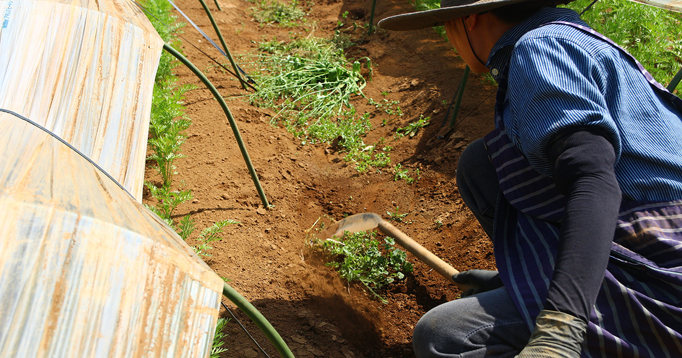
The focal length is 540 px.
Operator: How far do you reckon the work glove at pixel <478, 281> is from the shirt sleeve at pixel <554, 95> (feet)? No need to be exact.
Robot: 2 feet
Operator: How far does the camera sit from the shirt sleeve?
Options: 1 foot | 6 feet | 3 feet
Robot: 3 feet
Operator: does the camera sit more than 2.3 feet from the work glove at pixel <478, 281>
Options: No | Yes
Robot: Yes
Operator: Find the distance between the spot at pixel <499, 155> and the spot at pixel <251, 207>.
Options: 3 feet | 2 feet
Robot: 3 feet
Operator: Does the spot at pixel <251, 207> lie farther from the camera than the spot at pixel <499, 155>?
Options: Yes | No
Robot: Yes
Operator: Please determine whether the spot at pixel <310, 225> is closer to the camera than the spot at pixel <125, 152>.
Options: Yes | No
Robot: No
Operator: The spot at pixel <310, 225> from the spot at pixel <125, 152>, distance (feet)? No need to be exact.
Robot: 3 feet
